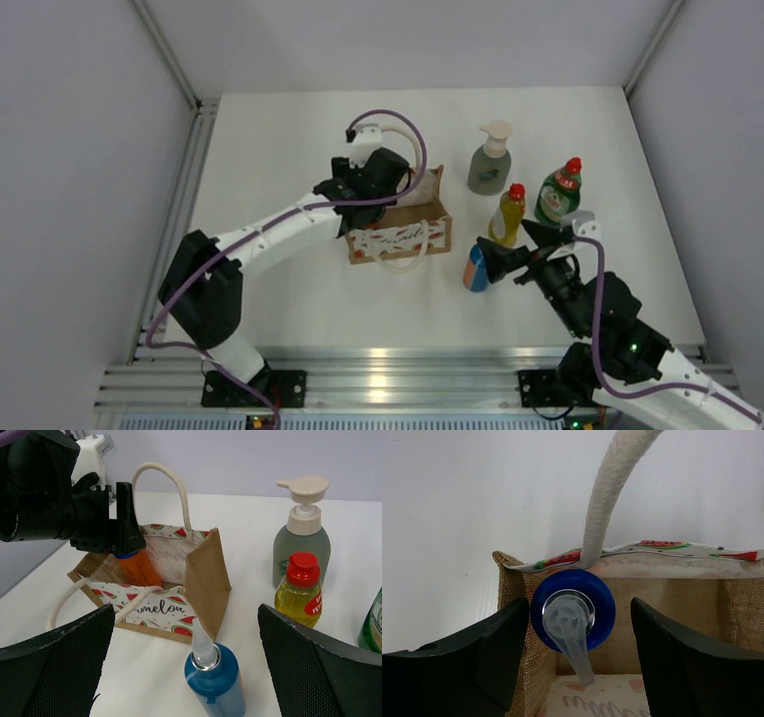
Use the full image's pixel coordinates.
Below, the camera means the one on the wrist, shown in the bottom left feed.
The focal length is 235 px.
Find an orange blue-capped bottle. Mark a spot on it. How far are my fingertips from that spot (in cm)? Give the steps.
Where the fingertips would meet: at (185, 607), depth ≈ 14.9 cm
Orange blue-capped bottle: at (141, 568), depth ≈ 43.3 cm
Ahead = object depth − fingertip depth = 43.3 − 14.9 = 28.4 cm
Right of the fingertips ≈ -8.8 cm
Down from the fingertips ≈ -3.3 cm
Straight-line distance = √(ahead² + right² + down²) = √(28.4² + (-8.8)² + (-3.3)²) = 29.9 cm
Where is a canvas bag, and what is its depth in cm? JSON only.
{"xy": [206, 573], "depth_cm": 38.3}
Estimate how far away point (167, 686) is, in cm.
36.9
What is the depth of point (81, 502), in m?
0.288
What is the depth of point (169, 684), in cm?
37.0
